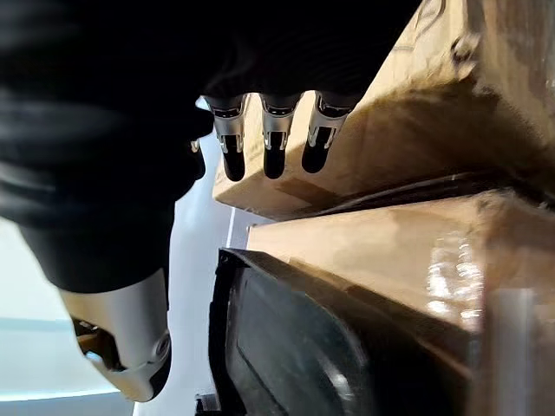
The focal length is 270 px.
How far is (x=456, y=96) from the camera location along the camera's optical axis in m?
0.12

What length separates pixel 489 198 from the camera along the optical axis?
131 mm

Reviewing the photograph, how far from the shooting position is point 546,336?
0.13 meters

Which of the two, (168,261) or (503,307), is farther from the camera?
(503,307)

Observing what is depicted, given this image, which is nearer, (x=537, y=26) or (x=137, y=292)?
(x=137, y=292)

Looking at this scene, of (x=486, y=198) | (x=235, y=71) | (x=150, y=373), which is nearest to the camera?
(x=235, y=71)

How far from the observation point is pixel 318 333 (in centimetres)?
14.7

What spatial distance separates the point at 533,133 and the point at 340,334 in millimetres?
140

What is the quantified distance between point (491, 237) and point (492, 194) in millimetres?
23

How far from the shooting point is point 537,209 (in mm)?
140

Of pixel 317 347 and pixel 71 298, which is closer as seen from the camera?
pixel 71 298

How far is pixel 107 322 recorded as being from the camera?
78 millimetres

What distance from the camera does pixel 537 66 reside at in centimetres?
13.7

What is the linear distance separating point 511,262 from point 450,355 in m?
0.05

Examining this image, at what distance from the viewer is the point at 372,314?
0.15 meters

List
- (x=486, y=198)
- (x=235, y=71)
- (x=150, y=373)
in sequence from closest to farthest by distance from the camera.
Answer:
(x=235, y=71)
(x=150, y=373)
(x=486, y=198)

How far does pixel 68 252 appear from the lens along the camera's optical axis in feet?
0.20

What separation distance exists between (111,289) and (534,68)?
209 millimetres

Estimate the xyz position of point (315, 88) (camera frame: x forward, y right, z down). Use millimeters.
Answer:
(78, 14, -38)

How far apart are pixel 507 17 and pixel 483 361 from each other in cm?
15.6

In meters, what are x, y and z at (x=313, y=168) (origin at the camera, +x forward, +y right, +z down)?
(0.162, 0.029, -0.031)

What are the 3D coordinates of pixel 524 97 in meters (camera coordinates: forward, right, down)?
(0.129, 0.124, -0.059)

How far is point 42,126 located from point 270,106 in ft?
0.26
